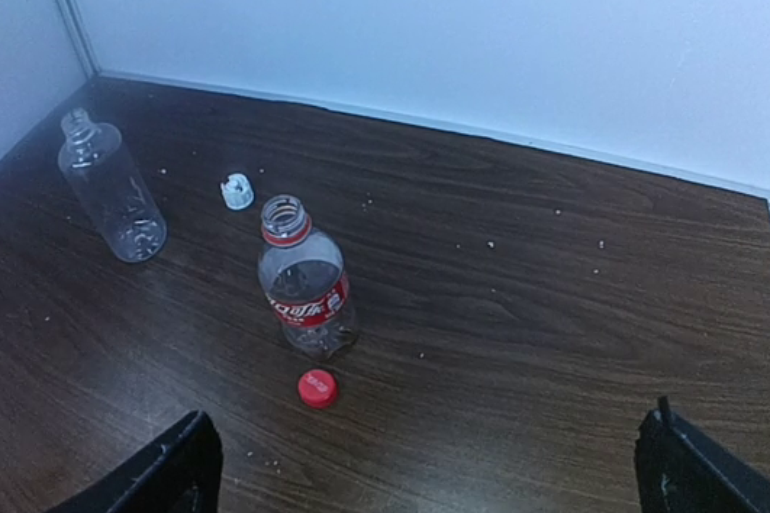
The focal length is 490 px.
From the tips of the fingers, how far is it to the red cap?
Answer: About 0.297 metres straight-line.
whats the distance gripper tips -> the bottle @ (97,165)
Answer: roughly 0.412 metres
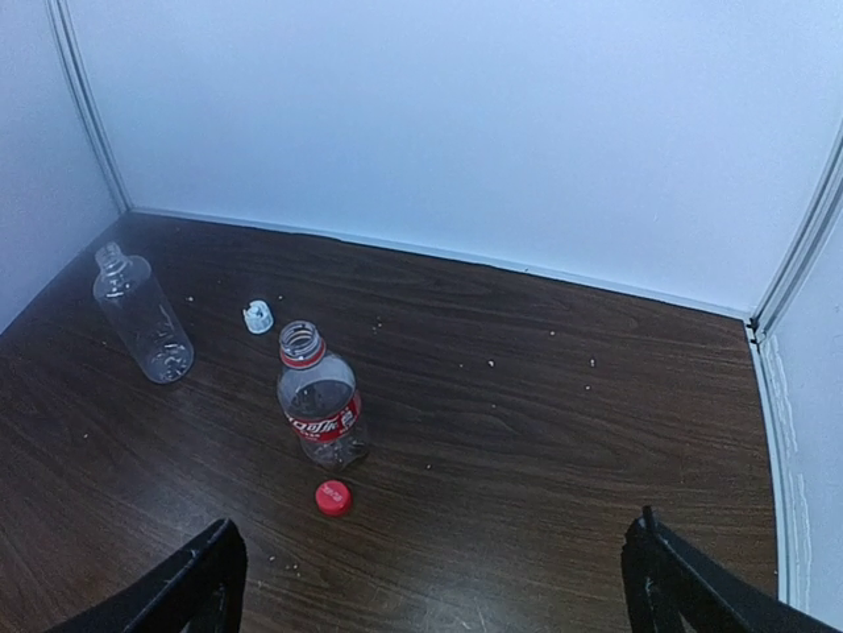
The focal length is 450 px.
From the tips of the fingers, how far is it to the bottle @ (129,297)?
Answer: About 0.409 metres straight-line.
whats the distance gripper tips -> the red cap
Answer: roughly 0.293 metres
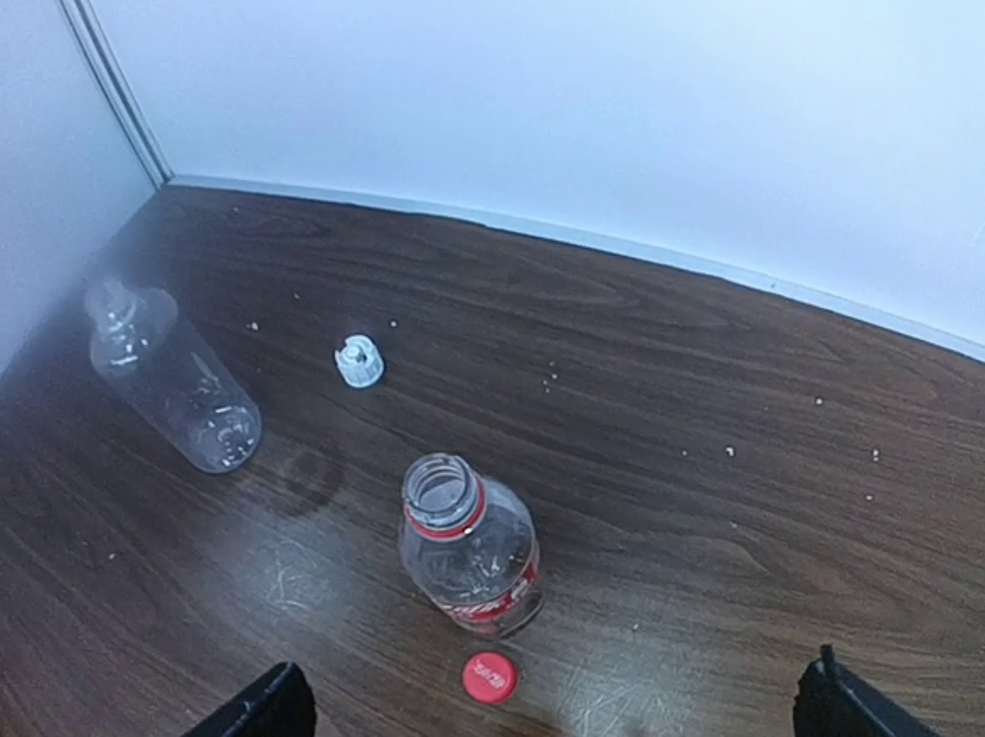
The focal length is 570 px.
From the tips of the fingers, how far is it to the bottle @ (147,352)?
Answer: About 0.312 metres straight-line.
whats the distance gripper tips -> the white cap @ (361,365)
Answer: roughly 0.356 metres
